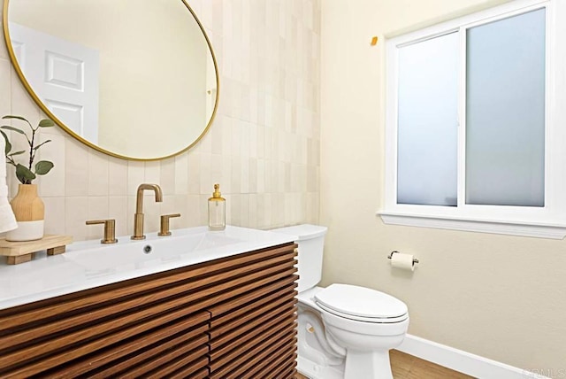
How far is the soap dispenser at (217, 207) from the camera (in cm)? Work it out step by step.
Opposite edges: (216, 183), (217, 230)
Real size: about 21.2 cm
Size in pixels = sqrt((217 - 216)^2 + (230 - 183)^2) = 47 px
Focal length: about 310 px
Distance from the camera = focal length * real size / size in pixels = 310 * 21.2 / 47 = 139.8 cm
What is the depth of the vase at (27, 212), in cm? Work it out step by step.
Opposite edges: (27, 184), (24, 241)
Real size: about 15.5 cm
Size in pixels = sqrt((27 - 24)^2 + (241 - 184)^2) = 57 px
Distance from the camera = focal length * real size / size in pixels = 310 * 15.5 / 57 = 84.3 cm
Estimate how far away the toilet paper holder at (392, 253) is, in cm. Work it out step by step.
Opposite edges: (387, 255), (419, 262)
Real size: about 20.6 cm
Size in pixels = sqrt((419 - 387)^2 + (262 - 255)^2) = 33 px
Distance from the camera = focal length * real size / size in pixels = 310 * 20.6 / 33 = 193.5 cm
